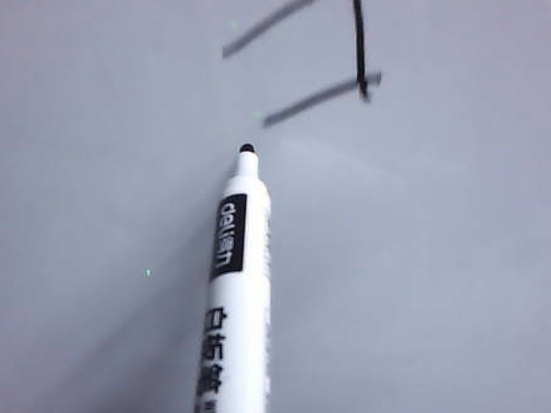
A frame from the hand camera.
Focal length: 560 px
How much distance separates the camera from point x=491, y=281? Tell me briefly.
Depth: 17.2 cm.
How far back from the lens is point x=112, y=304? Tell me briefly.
It's 22.0 cm away.
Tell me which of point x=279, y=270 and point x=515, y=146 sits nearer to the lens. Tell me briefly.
Point x=515, y=146 is closer to the camera.
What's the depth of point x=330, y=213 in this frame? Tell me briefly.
The depth is 18.3 cm.
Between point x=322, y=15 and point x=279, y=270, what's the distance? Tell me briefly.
It comes to 8.3 cm.
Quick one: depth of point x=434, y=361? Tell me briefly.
Estimated at 18.6 cm.
